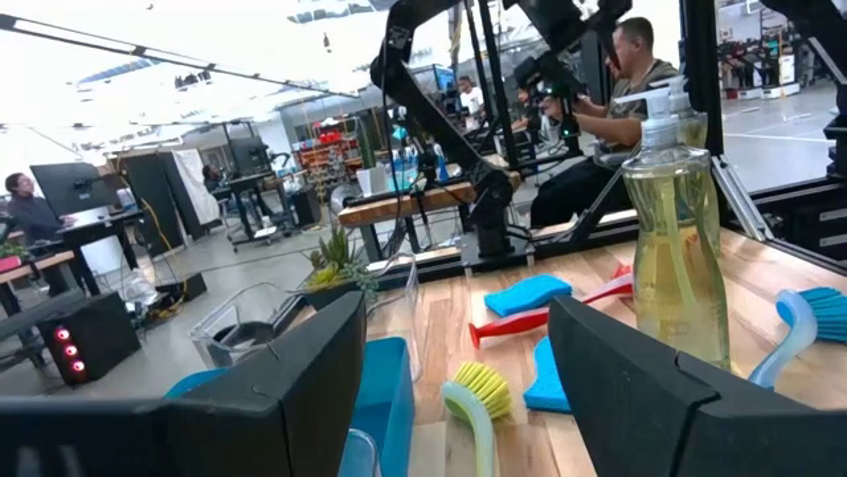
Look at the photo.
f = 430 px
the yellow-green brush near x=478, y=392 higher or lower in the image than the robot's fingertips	lower
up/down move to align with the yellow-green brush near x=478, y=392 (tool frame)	207 millimeters down
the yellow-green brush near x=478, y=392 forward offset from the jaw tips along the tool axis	224 millimeters
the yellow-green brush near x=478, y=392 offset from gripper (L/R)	36 millimeters right
